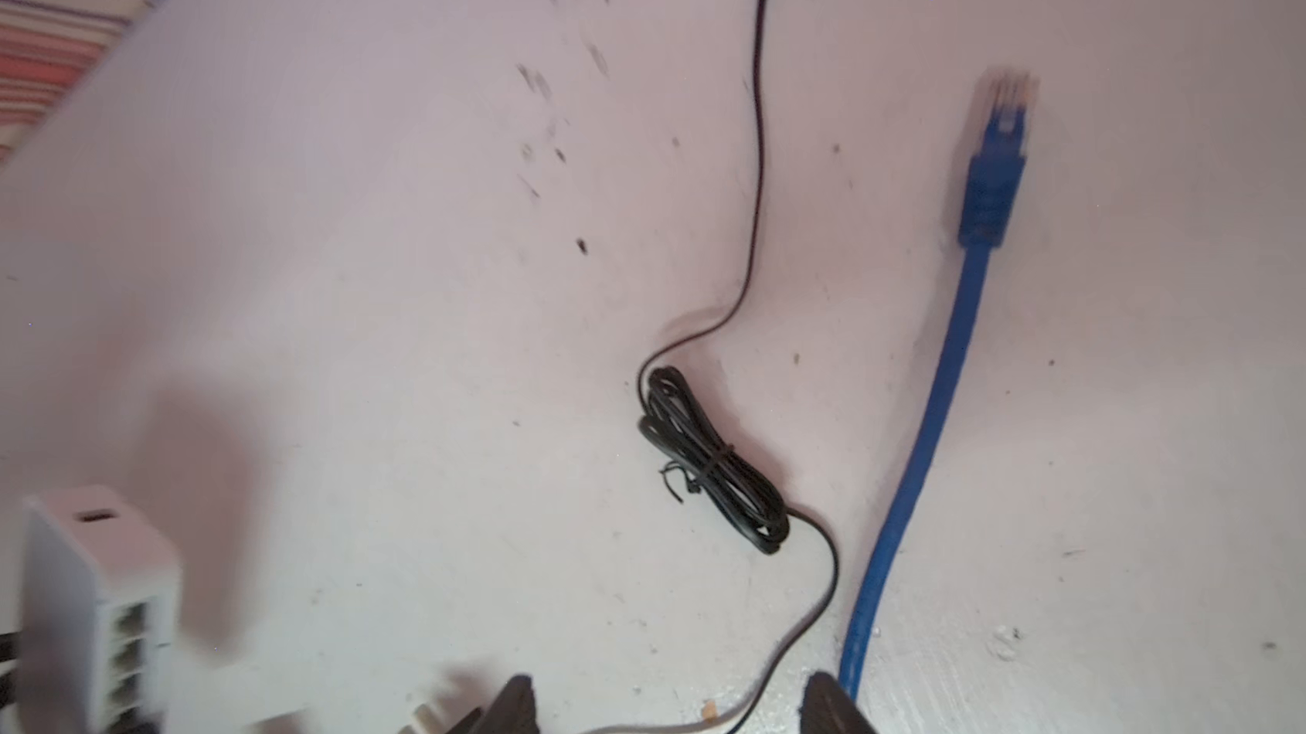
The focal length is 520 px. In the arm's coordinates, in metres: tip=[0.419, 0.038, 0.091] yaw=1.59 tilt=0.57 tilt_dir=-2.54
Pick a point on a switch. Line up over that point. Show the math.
Switch: pixel (93, 587)
Spot straight below the gripper: (739, 566)
Error right in the picture ≈ -0.217 m
Error up in the picture ≈ -0.009 m
Picture right, in the arm's axes = (cos(yaw), sin(yaw)) = (cos(1.59), sin(1.59)) = (-0.019, 1.000)
Picture up, in the arm's axes = (-sin(yaw), cos(yaw)) = (-1.000, -0.019)
Move = error right × picture right + error up × picture up = -0.217 × (-0.019, 1.000) + (-0.009) × (-1.000, -0.019) = (0.013, -0.217) m
Goal = tip + move = (0.419, 0.038) + (0.013, -0.217) = (0.432, -0.179) m
Length of the move = √(0.013² + (-0.217)²) = 0.217 m
Lined up to begin with (within 0.02 m)? 0.217 ≥ 0.02, so no
